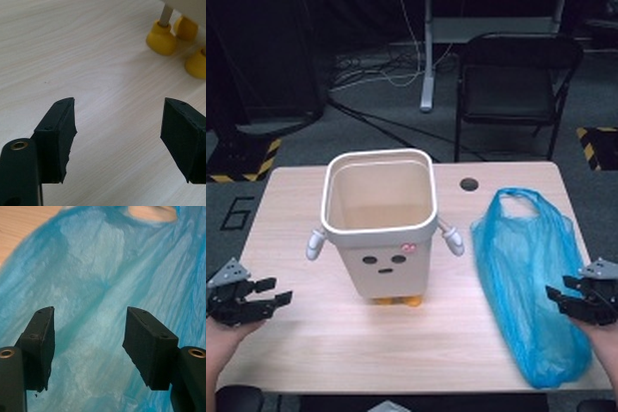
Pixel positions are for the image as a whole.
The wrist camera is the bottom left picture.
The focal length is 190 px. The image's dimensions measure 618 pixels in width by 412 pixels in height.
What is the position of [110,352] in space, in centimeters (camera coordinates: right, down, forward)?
(0.6, 4.2, 18.5)

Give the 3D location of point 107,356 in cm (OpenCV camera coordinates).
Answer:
(0.4, 4.6, 18.3)

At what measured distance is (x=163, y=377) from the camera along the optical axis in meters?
0.08

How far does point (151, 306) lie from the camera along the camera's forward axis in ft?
0.69

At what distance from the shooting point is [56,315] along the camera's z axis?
18.7 cm

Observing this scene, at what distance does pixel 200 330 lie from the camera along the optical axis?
202mm

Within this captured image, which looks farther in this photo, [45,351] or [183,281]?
[183,281]

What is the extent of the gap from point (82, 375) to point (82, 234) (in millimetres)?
159

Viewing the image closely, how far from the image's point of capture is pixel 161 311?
20.9 cm

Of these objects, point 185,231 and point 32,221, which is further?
point 32,221

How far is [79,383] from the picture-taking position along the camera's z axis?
0.17 metres

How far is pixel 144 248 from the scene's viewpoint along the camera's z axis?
0.23 meters

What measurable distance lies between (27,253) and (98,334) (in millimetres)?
115

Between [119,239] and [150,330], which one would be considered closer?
[150,330]

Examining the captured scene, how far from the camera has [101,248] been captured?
8.82 inches

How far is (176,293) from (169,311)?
21mm

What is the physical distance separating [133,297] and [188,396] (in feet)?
0.51
